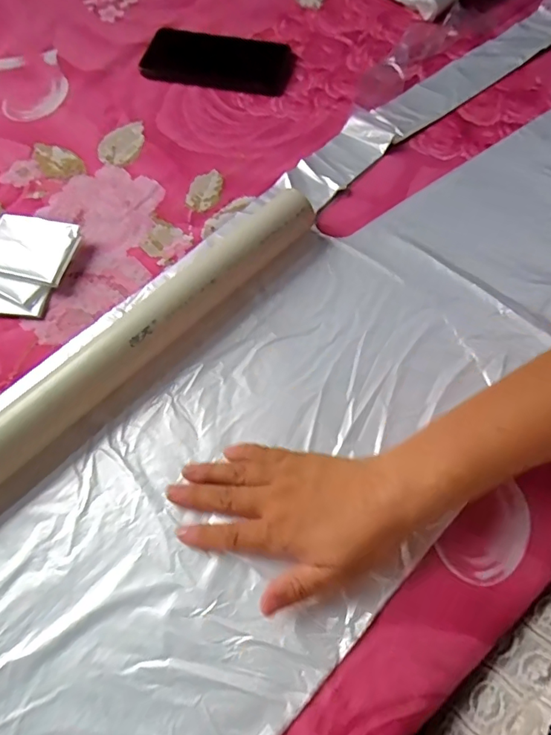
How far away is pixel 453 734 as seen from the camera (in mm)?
305

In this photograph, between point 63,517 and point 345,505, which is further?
point 63,517

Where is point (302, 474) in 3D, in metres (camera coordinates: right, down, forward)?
(0.018, 0.070, 0.310)

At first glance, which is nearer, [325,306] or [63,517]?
[63,517]

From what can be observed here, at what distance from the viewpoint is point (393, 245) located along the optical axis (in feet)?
1.375

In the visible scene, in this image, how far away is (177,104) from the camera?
51.3 centimetres

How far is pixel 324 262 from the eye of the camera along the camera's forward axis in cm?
41.7

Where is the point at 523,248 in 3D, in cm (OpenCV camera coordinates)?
(21.6, -10.4, 41.7)

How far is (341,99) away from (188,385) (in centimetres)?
35.6

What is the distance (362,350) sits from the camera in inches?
15.05

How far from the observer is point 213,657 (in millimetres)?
296

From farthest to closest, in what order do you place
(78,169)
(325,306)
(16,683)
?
(78,169) > (325,306) > (16,683)

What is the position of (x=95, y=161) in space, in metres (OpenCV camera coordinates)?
(-0.182, -0.207, 0.481)

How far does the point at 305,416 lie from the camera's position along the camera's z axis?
0.361 meters

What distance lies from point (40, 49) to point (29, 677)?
0.629 meters

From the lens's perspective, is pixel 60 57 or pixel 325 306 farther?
pixel 60 57

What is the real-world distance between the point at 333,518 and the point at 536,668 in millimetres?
159

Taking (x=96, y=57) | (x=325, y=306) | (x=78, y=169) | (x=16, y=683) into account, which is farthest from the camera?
(x=96, y=57)

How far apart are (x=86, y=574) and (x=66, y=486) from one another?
6.3 cm

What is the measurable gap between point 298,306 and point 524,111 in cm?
32.7

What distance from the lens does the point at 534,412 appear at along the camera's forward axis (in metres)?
0.277

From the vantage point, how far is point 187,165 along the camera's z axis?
0.479 m

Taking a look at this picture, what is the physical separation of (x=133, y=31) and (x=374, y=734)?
71.0cm
